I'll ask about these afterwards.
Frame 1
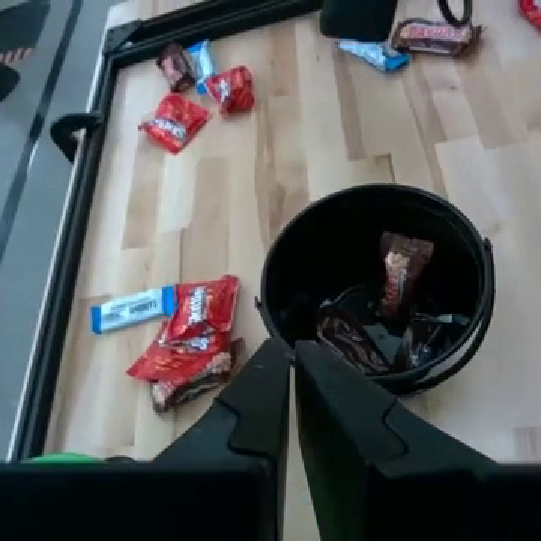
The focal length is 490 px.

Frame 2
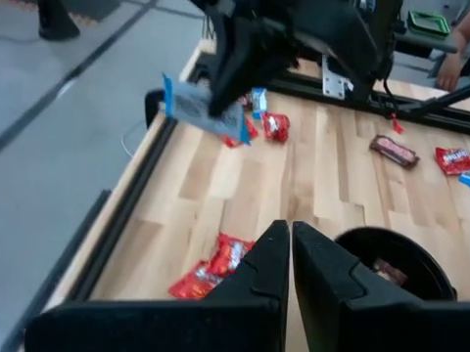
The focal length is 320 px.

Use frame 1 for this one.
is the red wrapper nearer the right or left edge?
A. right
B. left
B. left
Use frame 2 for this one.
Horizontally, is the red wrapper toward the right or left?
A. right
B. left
A. right
